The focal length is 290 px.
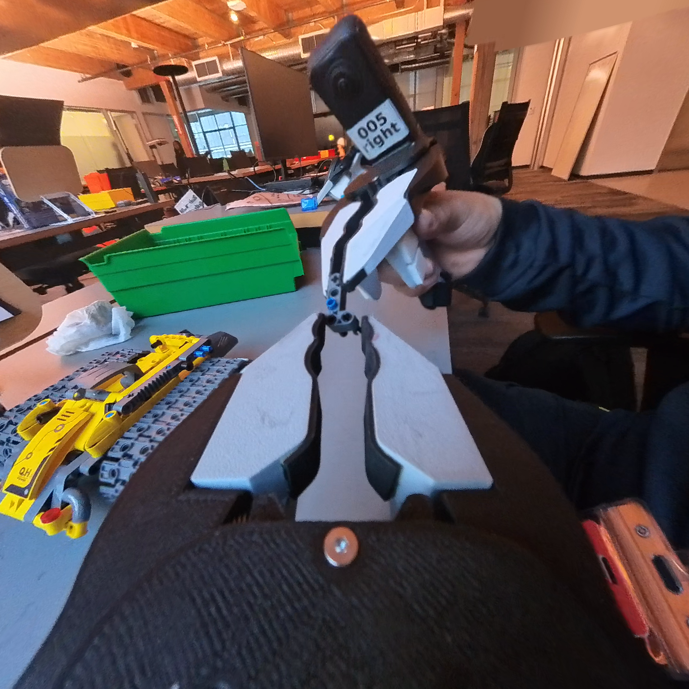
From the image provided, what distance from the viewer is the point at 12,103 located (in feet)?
4.002

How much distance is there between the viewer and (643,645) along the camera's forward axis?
138 mm

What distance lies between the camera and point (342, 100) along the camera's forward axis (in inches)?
8.09

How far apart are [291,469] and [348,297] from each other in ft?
1.229

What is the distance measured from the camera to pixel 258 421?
0.255 feet

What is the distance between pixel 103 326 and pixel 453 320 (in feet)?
5.134

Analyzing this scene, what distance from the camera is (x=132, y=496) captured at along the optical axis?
6.1cm

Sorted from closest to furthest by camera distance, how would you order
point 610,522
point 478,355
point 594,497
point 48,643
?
point 48,643
point 610,522
point 594,497
point 478,355

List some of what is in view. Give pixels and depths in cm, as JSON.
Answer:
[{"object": "blue pin", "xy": [330, 304], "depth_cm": 14.6}, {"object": "grey table", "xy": [261, 320], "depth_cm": 40.2}]

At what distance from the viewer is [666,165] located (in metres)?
4.107

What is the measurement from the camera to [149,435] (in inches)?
7.08

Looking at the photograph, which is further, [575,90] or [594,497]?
[575,90]

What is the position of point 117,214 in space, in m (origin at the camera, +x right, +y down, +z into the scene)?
(-1.354, -0.772, 1.721)

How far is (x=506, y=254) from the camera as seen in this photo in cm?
26.9

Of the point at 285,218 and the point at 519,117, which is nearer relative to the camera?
the point at 285,218

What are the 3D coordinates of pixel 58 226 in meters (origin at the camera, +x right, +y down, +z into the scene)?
(-1.476, -0.610, 1.492)

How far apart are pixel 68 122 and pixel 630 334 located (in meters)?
7.708

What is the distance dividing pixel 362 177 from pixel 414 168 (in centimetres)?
6.3
